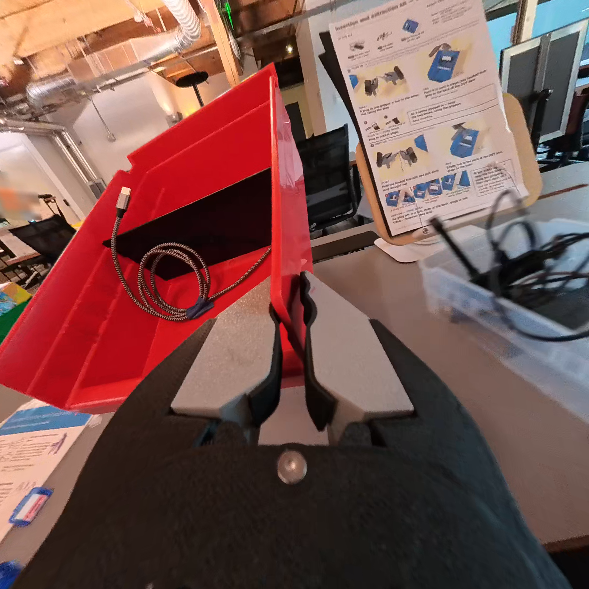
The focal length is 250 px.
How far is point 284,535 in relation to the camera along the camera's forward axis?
0.041m

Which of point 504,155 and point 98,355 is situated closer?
point 98,355

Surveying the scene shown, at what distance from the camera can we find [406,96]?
48.6 cm

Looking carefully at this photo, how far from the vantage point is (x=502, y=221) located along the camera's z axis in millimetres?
599

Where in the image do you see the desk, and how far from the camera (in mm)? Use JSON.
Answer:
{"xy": [398, 318], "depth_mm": 430}

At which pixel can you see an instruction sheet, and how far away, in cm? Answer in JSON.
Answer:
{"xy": [424, 105], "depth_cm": 48.6}

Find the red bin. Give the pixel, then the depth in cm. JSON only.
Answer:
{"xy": [197, 178], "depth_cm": 32.6}

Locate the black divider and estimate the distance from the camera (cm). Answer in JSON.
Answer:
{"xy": [217, 223], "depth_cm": 23.5}

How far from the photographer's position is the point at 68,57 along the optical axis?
409.1 centimetres

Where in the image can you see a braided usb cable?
(165, 274)

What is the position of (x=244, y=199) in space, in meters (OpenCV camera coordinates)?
(-0.044, -0.084, 0.218)

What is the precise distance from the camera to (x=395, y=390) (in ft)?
0.226

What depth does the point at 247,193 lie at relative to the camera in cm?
21.5

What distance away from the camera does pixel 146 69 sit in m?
4.886

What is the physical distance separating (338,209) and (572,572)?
208.9 cm

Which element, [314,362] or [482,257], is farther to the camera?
[482,257]

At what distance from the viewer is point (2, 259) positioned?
3883 millimetres

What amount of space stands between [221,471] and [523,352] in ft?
1.371

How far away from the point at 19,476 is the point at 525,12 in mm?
7064

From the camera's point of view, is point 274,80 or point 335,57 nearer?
point 274,80

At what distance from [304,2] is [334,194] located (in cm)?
585.0

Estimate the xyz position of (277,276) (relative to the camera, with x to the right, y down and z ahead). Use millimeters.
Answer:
(-7, -8, 107)
